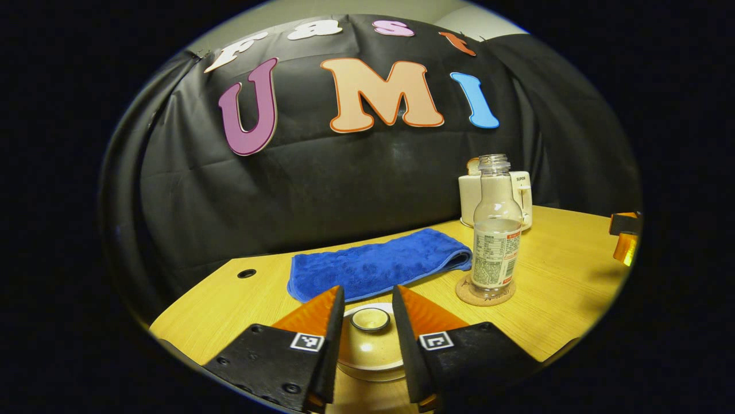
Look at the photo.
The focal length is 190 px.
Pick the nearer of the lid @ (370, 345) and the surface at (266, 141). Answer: the lid @ (370, 345)
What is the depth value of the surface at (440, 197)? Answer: 51.5 centimeters
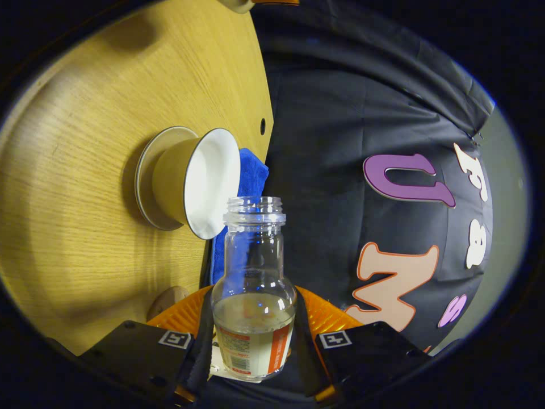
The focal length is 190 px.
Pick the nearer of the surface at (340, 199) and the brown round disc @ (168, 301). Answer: the brown round disc @ (168, 301)
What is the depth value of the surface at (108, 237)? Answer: 7.1 centimeters
